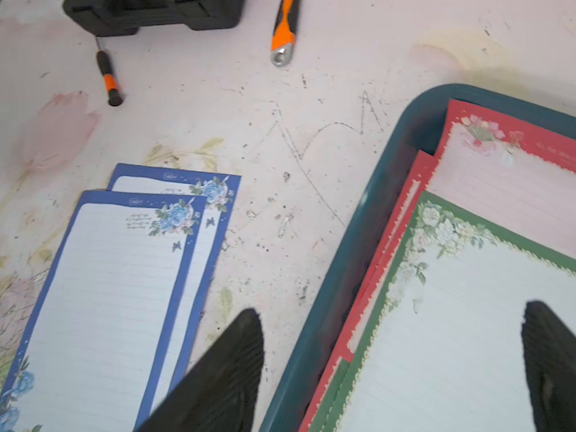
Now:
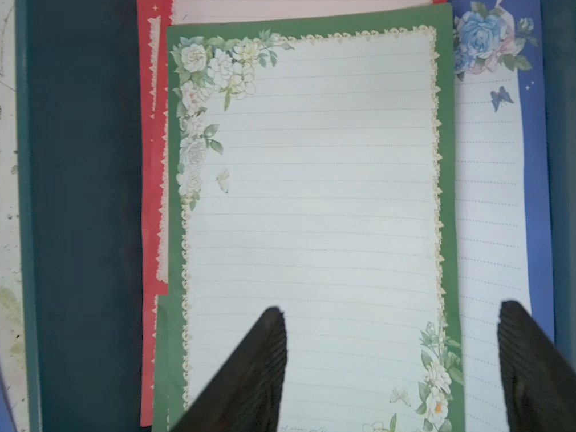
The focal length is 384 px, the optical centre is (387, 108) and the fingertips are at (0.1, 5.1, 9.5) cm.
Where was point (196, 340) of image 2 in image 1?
[352, 408]
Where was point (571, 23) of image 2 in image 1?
out of view
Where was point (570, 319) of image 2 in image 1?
out of view
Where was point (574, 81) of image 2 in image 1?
out of view
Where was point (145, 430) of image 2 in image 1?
out of view
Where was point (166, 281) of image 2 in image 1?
[352, 351]
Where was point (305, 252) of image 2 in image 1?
[453, 386]
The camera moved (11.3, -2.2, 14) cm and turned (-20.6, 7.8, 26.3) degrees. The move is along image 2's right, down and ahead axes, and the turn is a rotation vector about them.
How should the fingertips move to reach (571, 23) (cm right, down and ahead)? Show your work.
In image 1: out of view, so can't triangulate
Depth by eye ≈ 14.6 cm
Right of the camera ≈ 7.0 cm
Down from the camera ≈ -3.0 cm
Offset = (right, down, depth) − fingertips = (7.0, -3.0, 14.6) − (0.1, 5.1, 9.5) = (6.9, -8.1, 5.1) cm
Would closing now pinch that exact spot? no
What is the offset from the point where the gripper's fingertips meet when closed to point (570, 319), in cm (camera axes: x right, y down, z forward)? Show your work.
In image 1: out of view, so can't triangulate
Depth by eye ≈ 15.5 cm
Right of the camera ≈ 7.4 cm
Down from the camera ≈ 7.9 cm
Offset = (right, down, depth) − fingertips = (7.4, 7.9, 15.5) − (0.1, 5.1, 9.5) = (7.3, 2.8, 6.0) cm
Would closing now pinch that exact spot? no
